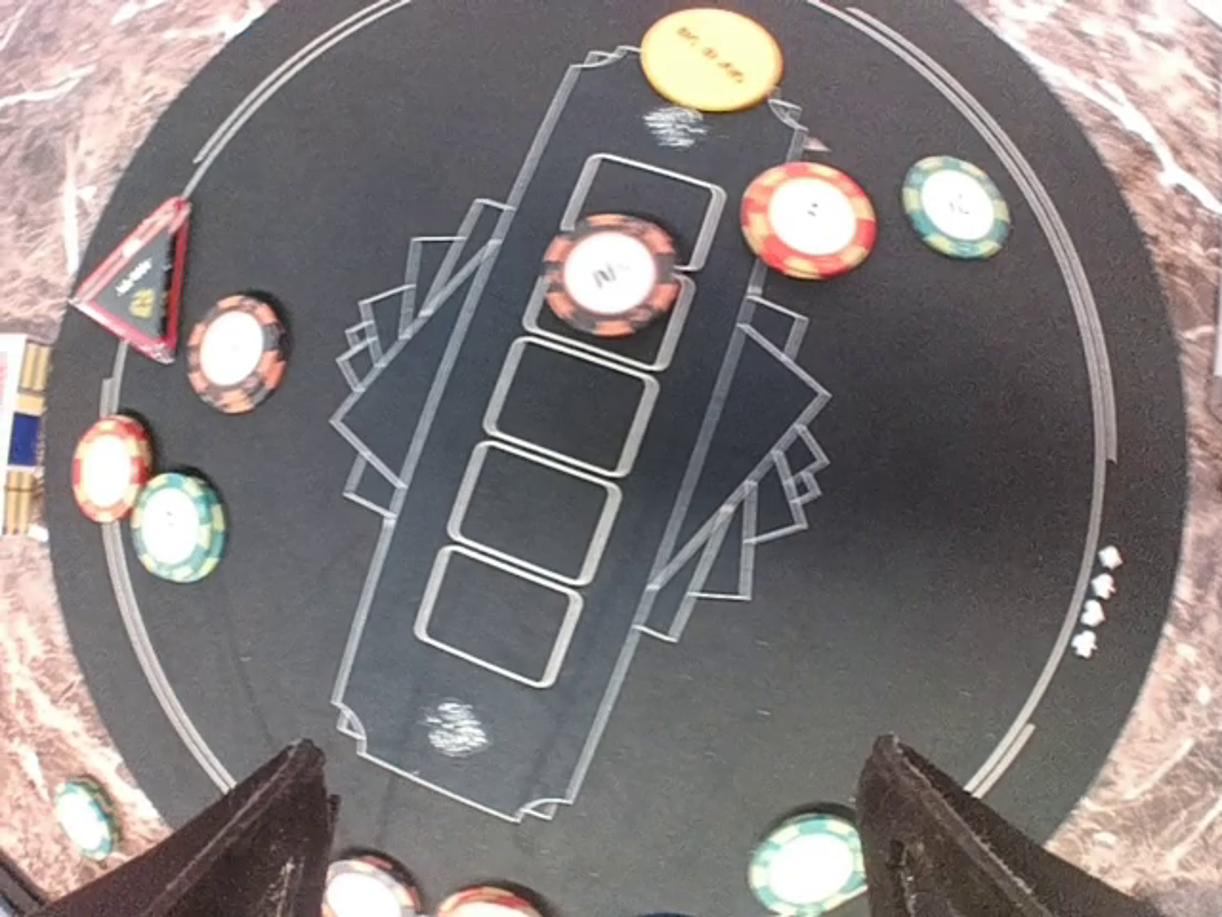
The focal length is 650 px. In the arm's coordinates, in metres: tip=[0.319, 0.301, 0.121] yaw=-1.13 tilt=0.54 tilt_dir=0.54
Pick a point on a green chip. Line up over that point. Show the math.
Green chip: pixel (957, 209)
Going straight down, the gripper lands at: (617, 657)
Error right in the picture: about 0.124 m
Error up in the picture: about 0.148 m
Picture right, in the arm's axes = (cos(yaw), sin(yaw)) = (cos(-1.13), sin(-1.13)) = (0.427, -0.904)
Picture up, in the arm's axes = (-sin(yaw), cos(yaw)) = (0.904, 0.427)
Move = error right * picture right + error up * picture up = 0.124 * (0.427, -0.904) + 0.148 * (0.904, 0.427) = (0.187, -0.049) m
New position = tip + move = (0.319, 0.301) + (0.187, -0.049) = (0.506, 0.252) m
Distance to move = sqrt(0.187^2 + (-0.049)^2) = 0.193 m
Lined up already (within 0.02 m)? 0.193 >= 0.02, so no
